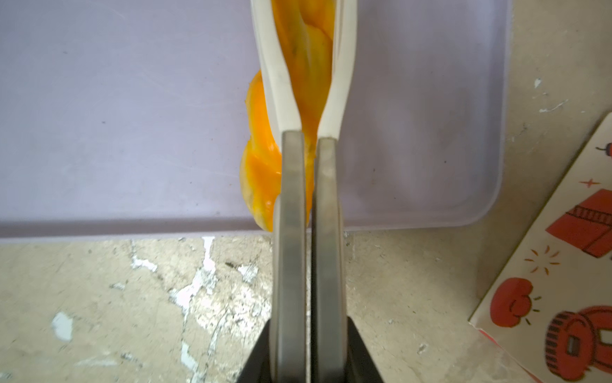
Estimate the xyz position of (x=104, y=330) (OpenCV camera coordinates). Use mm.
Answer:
(-131, 84, 152)

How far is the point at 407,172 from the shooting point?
17.6cm

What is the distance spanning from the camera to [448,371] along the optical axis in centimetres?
19.6

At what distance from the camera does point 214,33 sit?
148mm

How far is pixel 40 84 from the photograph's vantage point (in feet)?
0.44

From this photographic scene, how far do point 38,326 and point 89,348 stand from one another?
1.24 inches

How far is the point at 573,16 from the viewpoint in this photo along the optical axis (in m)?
0.20

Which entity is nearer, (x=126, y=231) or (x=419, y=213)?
(x=126, y=231)

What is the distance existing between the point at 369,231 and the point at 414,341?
9.5 cm

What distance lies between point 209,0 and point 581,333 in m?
0.29

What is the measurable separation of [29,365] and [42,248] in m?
0.07

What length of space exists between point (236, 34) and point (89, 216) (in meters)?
0.14

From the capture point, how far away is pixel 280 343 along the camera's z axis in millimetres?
57

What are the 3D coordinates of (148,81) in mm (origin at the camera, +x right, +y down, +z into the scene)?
(-95, -62, 144)

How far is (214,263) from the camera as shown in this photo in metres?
0.16

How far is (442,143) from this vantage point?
179mm

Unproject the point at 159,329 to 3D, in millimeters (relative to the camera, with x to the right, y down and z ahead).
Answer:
(-98, 87, 157)

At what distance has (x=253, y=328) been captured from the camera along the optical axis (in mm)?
167

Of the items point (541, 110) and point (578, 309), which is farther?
point (541, 110)

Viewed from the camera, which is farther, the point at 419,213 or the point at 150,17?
the point at 419,213

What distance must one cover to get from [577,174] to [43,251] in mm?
392
